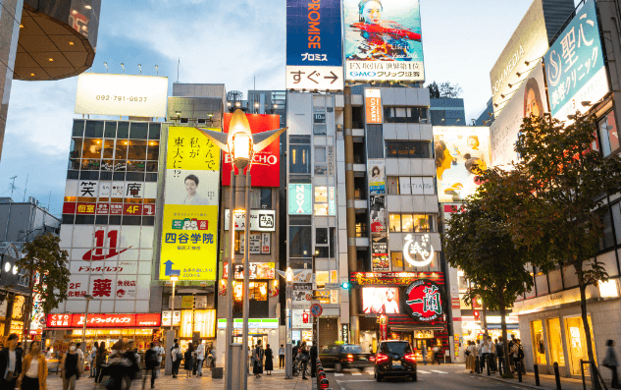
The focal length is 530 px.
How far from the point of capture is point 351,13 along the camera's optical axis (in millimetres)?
55031

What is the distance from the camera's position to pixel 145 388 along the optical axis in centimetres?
2041

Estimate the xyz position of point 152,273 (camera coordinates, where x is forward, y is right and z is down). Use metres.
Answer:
(46.56, -13.96, 6.94)

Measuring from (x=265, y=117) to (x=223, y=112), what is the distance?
4.55 metres

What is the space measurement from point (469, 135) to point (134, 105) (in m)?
33.5

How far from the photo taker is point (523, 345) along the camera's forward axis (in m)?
30.2

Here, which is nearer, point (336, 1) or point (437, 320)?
point (437, 320)

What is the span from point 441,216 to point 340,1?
81.6 feet

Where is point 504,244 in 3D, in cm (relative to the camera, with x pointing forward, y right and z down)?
(2445, 902, 228)

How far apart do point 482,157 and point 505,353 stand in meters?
32.7

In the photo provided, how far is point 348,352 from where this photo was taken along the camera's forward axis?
3109 cm

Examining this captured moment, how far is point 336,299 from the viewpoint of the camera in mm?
46781

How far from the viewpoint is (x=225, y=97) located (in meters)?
56.2

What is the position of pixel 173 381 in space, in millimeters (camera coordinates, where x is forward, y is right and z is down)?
(25125, -6551, 8891)

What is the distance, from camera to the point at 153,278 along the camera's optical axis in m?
46.3

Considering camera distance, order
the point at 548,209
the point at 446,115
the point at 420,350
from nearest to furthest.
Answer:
the point at 548,209
the point at 420,350
the point at 446,115

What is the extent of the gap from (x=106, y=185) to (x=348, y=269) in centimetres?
2308

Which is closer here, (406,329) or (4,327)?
(4,327)

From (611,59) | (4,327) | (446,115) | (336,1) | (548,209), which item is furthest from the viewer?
(446,115)

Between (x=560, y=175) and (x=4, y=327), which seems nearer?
(x=560, y=175)

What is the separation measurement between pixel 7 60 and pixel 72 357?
8.28 m

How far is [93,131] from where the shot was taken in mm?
48156

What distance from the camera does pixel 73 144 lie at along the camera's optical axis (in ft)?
157
